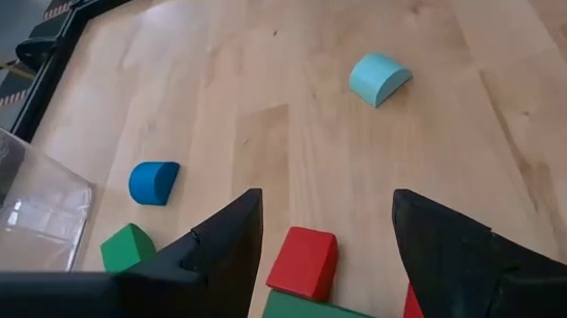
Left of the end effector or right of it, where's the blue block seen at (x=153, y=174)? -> left
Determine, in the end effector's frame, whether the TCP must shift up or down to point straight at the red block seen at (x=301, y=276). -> down
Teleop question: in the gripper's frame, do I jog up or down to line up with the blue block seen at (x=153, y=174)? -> down
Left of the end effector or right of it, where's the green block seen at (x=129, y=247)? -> left
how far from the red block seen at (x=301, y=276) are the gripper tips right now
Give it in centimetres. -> 8.6
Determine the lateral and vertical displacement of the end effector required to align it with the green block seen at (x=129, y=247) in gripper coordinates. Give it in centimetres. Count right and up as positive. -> [-13.1, -9.2]
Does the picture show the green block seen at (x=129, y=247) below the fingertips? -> yes
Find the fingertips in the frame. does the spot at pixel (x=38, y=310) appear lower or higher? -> lower
